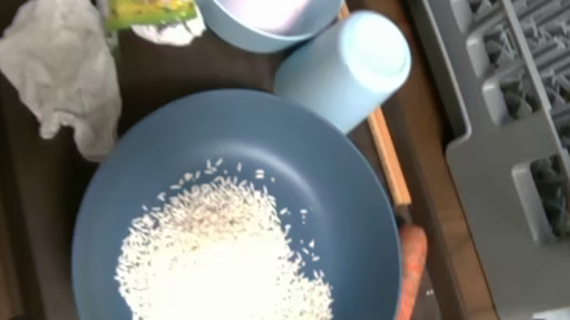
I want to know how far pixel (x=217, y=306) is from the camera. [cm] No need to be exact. Approx. 31 cm.
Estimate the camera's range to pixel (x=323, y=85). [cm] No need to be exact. Approx. 33 cm.
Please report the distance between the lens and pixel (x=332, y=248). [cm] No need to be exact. Approx. 35 cm.
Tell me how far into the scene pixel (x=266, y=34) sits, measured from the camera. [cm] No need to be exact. Approx. 33 cm.
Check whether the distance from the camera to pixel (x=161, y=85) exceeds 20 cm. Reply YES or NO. YES.
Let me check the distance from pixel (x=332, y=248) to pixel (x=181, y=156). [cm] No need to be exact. Approx. 12 cm.
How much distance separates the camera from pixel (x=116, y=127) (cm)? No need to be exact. Approx. 31 cm.
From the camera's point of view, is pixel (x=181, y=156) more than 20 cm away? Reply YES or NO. YES.
